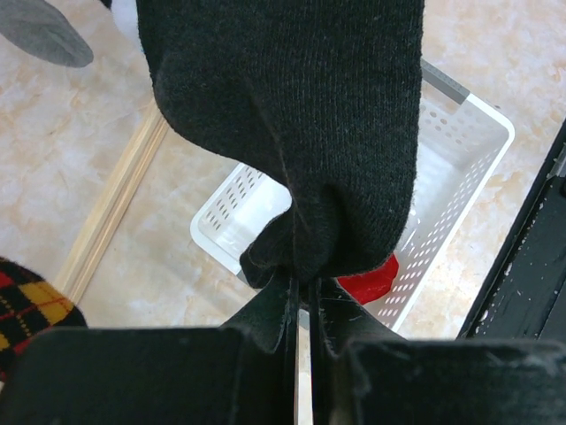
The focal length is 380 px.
- What distance is the spot at (37, 99) from the camera at? Report lengths in inches. Return JSON.
- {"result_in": 19.0}
- What distance is the spot at (424, 177) from the camera at? Report lengths in inches. Return JSON.
- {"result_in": 18.1}
- What distance is the spot at (344, 26) from the camera at? Report lengths in inches. Return JSON.
- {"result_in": 3.1}
- What distance is the spot at (219, 125) from the camera at? Report lengths in inches. Return JSON.
- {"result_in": 4.7}
